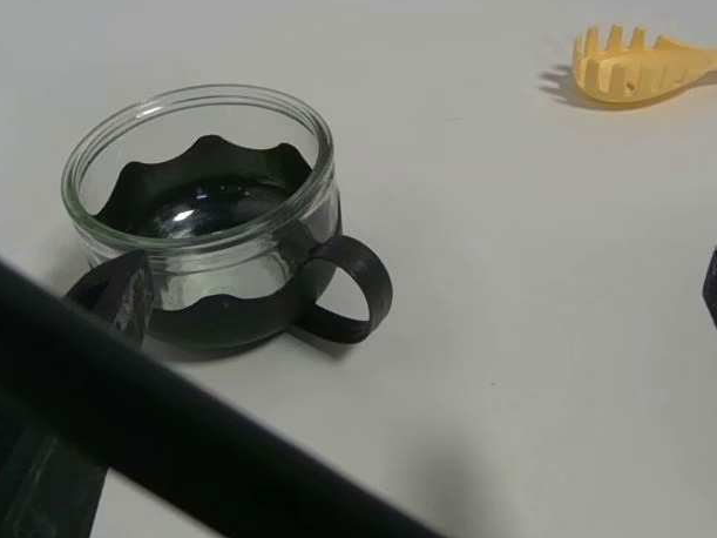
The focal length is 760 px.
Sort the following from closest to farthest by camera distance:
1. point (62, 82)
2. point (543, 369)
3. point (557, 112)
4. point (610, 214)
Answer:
1. point (543, 369)
2. point (610, 214)
3. point (557, 112)
4. point (62, 82)

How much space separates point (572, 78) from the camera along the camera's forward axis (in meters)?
0.328

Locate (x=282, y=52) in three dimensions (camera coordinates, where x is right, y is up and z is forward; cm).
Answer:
(-3.6, 10.1, 35.8)

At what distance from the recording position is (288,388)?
0.216 m

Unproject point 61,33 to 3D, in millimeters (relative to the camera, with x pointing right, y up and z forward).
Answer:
(-150, 119, 388)

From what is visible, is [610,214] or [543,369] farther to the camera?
[610,214]

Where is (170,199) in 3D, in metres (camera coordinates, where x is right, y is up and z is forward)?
(-0.060, 0.022, 0.245)

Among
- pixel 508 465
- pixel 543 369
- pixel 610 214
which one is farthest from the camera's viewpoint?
pixel 610 214

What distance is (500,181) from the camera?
0.915 ft

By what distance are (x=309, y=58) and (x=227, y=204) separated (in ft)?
0.431

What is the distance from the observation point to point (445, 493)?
189mm

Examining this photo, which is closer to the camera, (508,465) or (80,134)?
(508,465)

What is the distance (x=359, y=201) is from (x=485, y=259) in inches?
2.08

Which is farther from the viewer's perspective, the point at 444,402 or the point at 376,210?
the point at 376,210

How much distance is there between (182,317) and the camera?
0.211 metres

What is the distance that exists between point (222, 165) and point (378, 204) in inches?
2.31

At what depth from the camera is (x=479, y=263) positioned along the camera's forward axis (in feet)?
0.812

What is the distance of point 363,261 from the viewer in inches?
8.37

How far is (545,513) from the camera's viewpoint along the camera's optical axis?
0.183m

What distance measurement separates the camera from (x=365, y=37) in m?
0.365

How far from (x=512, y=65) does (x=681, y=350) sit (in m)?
0.169

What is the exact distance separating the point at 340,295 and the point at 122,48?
0.206 m
